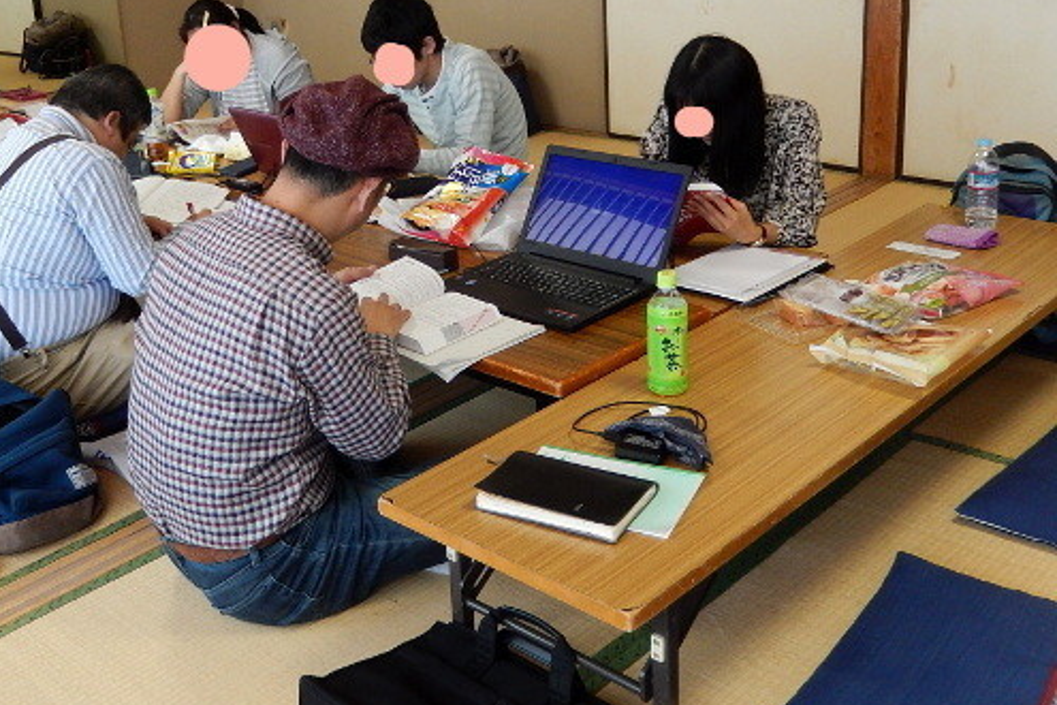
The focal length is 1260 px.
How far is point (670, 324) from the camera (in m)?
2.109
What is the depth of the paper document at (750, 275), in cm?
263.3
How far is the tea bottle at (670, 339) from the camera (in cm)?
214.3
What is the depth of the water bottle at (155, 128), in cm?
409.8
